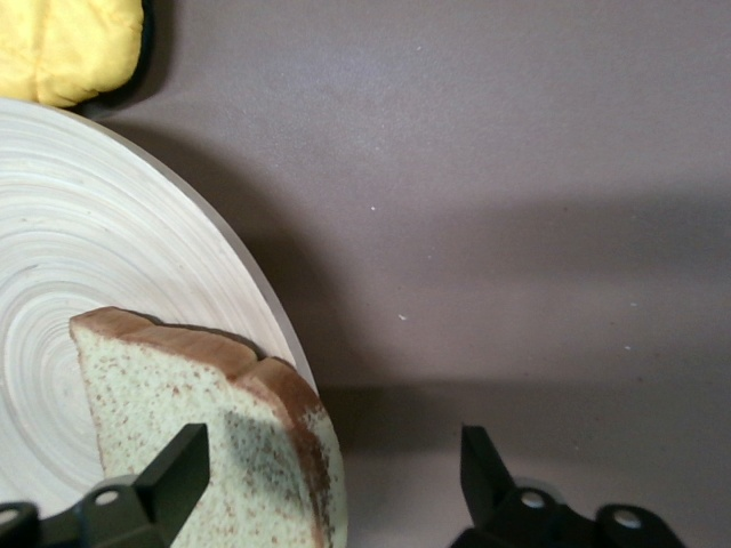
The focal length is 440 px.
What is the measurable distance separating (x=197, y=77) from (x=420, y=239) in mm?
121

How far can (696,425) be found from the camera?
164mm

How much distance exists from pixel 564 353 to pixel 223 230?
0.137 m

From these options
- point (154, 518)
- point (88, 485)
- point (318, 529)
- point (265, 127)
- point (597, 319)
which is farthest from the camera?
point (88, 485)

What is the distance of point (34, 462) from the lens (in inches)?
10.39

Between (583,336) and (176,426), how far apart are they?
16.1cm

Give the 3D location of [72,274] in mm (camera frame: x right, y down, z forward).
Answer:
(-141, -1, 209)

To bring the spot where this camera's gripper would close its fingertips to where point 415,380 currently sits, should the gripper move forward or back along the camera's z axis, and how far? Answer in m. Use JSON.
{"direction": "forward", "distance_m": 0.030}

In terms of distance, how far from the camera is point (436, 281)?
0.594 ft

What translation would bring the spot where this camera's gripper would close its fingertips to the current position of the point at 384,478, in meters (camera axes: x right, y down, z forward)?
(0.018, 0.037, 0.045)

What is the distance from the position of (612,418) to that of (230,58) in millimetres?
215

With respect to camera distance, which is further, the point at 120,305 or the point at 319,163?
the point at 120,305

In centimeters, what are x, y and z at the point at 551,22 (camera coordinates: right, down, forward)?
(6.2, -8.7, 14.9)

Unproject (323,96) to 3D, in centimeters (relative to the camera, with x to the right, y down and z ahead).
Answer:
(-1.8, -7.3, 17.8)

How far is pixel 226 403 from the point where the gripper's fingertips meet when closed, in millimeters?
43

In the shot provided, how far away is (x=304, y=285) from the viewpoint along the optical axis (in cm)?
19.9

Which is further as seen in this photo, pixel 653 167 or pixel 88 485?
pixel 88 485

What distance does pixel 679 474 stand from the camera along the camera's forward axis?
6.67 inches

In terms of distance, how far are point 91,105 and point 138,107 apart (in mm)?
27

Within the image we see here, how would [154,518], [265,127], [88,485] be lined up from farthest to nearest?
[88,485], [265,127], [154,518]

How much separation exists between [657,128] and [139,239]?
0.196 meters

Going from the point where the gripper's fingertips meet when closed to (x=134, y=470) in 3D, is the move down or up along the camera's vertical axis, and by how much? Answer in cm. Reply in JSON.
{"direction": "down", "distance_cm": 2.7}

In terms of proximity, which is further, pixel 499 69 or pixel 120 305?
pixel 120 305

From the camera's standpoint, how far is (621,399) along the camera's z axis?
17.0 cm

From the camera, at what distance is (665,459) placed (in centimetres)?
17.0

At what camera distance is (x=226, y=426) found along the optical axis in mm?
155

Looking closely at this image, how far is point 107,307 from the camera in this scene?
206 mm
